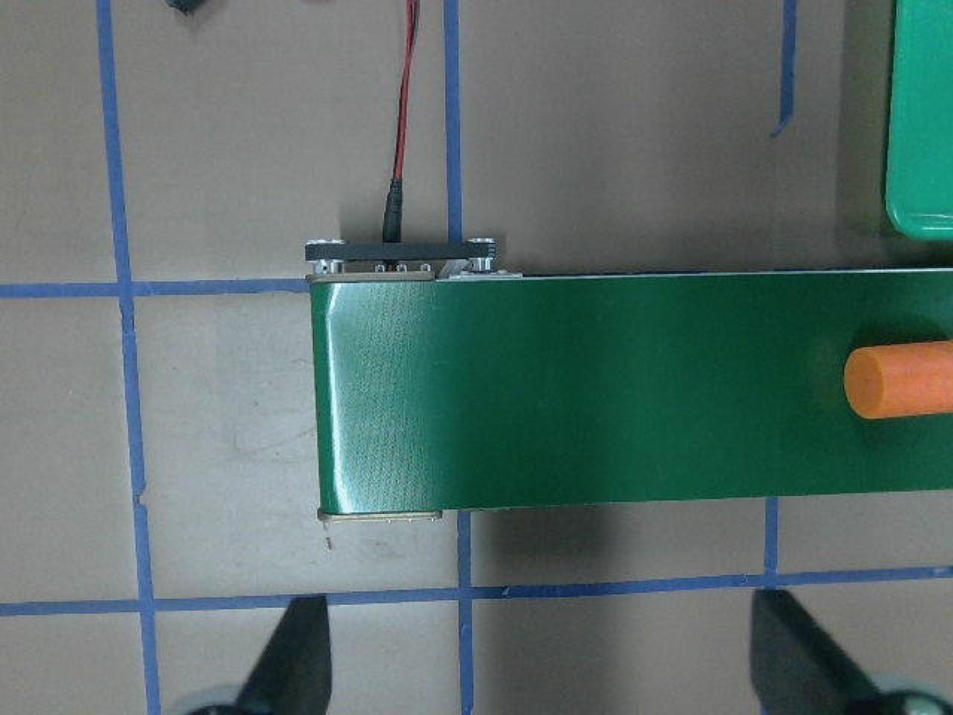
Say the depth of the orange cylinder. In mm, please. Reply in plain English.
The orange cylinder sits 423 mm from the camera.
What horizontal-and-vertical displacement aligns the gripper with the orange cylinder (mm)? Reply in plain English.
Pointing the fingers straight at the orange cylinder calls for a shift of 237 mm to the right and 15 mm up.
